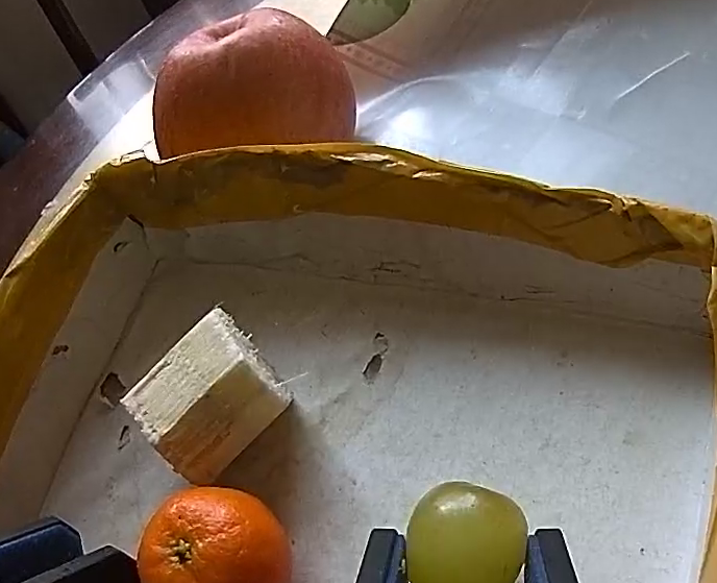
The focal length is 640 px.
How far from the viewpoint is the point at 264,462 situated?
0.158m

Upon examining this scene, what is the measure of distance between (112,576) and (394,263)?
0.343ft

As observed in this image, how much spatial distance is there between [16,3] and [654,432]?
42.78 inches

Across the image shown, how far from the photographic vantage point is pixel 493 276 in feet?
0.502

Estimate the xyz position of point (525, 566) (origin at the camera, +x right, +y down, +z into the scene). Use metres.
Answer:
(0.030, 0.050, 0.106)

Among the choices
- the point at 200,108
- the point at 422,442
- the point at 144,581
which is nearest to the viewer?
the point at 144,581

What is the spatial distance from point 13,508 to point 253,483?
81mm

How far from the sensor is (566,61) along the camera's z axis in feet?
0.680

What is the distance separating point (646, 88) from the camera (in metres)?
0.189

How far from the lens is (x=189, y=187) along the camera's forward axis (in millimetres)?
176

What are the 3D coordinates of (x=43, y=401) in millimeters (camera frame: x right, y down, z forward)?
(-96, 29, 175)

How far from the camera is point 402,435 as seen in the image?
0.150 m

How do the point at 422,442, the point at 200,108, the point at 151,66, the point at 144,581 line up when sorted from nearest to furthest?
the point at 144,581 < the point at 422,442 < the point at 200,108 < the point at 151,66

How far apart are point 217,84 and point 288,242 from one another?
5.3 centimetres

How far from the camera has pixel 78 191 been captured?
180mm

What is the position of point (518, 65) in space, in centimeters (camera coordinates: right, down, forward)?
(5.4, -8.2, 21.5)

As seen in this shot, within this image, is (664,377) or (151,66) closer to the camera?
(664,377)

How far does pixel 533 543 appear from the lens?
0.104 metres

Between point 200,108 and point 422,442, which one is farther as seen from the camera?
point 200,108

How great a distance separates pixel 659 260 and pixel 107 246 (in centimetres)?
15.6

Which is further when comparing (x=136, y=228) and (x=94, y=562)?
(x=136, y=228)

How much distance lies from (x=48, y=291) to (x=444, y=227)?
0.115m

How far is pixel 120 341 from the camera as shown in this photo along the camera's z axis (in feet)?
0.649
